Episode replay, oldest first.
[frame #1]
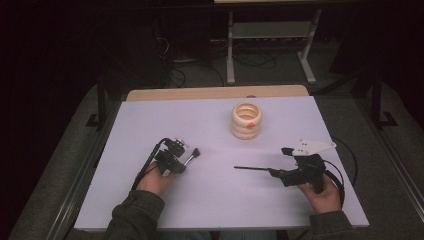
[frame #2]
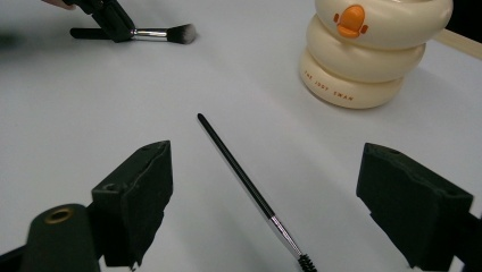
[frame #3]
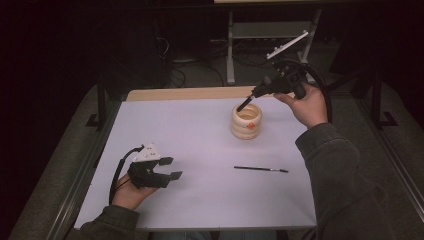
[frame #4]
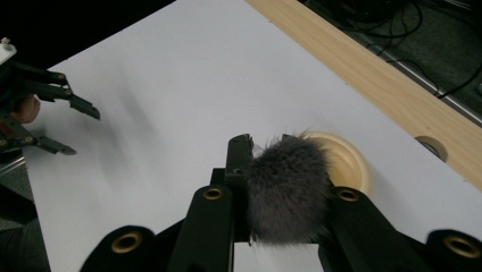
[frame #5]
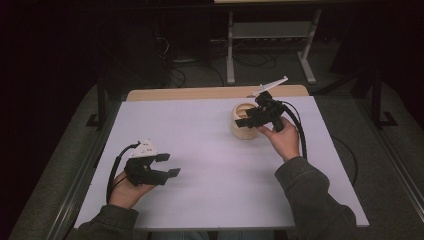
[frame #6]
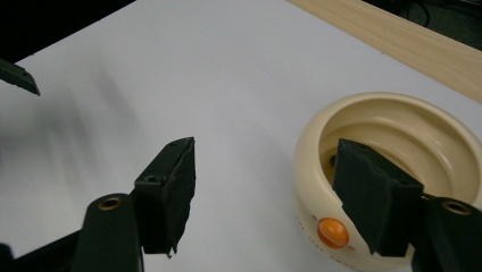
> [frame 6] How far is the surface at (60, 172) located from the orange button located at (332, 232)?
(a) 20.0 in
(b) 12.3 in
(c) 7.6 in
(b) 12.3 in
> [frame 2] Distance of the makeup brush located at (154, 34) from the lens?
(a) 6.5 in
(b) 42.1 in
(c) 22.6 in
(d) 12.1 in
(d) 12.1 in
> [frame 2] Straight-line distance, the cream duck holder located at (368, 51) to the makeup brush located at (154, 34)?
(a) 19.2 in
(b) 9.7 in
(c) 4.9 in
(b) 9.7 in
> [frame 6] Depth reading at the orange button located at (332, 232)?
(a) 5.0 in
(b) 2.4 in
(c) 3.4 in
(a) 5.0 in
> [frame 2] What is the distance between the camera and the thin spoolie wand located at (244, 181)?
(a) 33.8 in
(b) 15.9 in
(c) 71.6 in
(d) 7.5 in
(d) 7.5 in
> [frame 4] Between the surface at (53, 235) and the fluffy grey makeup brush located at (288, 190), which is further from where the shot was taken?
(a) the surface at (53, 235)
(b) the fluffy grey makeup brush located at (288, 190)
(a) the surface at (53, 235)
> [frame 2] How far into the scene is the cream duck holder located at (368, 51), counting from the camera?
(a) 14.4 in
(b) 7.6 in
(b) 7.6 in
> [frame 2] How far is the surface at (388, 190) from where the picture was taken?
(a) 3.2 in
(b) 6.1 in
(a) 3.2 in
